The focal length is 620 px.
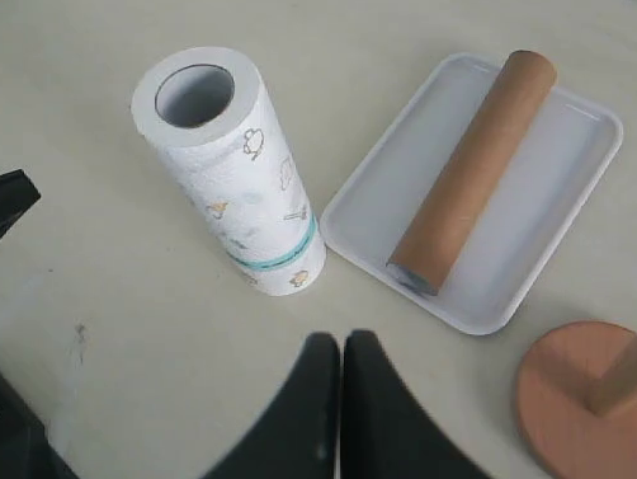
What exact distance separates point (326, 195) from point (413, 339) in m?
0.169

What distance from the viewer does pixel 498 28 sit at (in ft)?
2.196

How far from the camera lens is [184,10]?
773mm

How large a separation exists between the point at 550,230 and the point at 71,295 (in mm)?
461

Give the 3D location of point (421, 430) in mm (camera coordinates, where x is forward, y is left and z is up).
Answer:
(84, -14, -25)

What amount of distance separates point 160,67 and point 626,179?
0.421 metres

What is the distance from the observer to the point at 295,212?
486 mm

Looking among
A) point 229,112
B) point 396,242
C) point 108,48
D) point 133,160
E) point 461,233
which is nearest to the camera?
point 229,112

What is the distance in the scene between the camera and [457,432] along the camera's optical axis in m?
0.505

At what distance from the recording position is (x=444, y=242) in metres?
0.527

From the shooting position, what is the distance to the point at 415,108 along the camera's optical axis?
25.21 inches

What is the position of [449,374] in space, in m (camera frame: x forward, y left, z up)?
(0.525, -0.110, -0.112)

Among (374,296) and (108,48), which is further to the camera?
(108,48)

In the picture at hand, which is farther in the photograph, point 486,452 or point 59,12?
point 59,12

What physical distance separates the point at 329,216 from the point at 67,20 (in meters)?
0.466

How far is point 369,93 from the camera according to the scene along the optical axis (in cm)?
66.4

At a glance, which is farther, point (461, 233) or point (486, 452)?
point (461, 233)

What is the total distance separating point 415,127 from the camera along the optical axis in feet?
2.074

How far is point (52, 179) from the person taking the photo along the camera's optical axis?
2.293 feet

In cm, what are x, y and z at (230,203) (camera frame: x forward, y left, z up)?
(43.2, 6.0, 2.5)

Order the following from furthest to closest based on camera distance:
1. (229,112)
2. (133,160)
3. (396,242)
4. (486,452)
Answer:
(133,160) > (396,242) > (486,452) > (229,112)

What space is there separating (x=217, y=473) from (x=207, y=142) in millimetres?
316

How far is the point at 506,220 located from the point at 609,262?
93 millimetres
